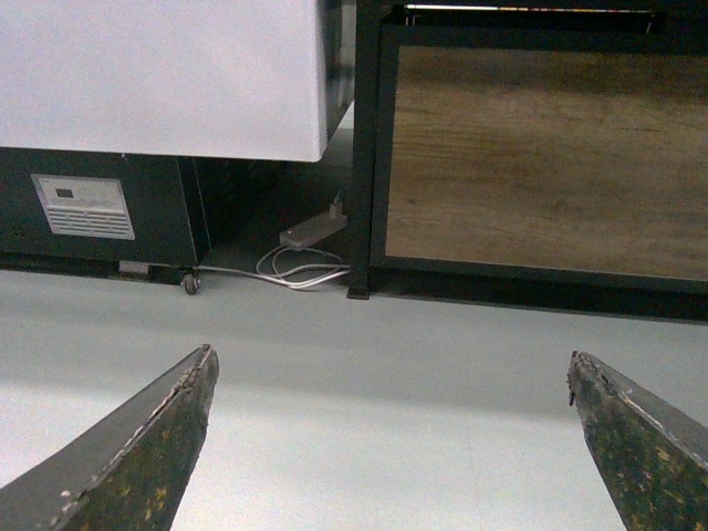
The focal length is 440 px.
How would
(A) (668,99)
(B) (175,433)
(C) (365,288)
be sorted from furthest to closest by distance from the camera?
(C) (365,288)
(A) (668,99)
(B) (175,433)

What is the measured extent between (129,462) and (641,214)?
0.965 m

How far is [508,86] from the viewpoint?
2.456 ft

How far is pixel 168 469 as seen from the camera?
7.9cm

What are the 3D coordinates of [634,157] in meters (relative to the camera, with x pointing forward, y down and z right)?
(0.783, -0.202, 0.504)

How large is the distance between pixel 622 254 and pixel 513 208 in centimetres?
24.2

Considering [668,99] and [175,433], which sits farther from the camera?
[668,99]

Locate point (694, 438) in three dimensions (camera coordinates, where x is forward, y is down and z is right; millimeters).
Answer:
(70, 27, 55)

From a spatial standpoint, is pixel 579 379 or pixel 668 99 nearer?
pixel 579 379

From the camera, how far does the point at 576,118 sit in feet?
2.495

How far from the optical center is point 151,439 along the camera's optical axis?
0.072 meters

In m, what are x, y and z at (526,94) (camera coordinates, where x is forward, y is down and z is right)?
(0.750, -0.301, 0.296)

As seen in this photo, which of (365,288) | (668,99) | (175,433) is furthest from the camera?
(365,288)

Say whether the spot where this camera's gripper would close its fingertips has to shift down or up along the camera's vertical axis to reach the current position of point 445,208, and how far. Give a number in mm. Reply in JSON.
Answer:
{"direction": "up", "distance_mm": 144}

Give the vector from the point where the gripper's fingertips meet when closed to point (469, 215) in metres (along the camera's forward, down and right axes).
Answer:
(0.771, -0.131, 0.221)

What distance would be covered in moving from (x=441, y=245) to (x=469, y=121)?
250 millimetres

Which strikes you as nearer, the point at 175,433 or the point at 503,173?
the point at 175,433

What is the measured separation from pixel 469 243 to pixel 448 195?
0.115 meters

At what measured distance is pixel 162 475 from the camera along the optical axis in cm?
7.7

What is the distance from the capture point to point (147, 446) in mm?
71

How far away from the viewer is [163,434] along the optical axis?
7.6 centimetres

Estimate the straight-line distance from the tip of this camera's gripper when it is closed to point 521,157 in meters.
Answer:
0.798

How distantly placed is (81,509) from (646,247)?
1012 mm

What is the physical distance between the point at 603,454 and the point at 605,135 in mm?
835

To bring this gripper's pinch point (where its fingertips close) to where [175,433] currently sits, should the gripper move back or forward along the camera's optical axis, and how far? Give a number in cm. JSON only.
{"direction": "back", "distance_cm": 2.2}

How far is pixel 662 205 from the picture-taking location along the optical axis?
0.815 metres

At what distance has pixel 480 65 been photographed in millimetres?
739
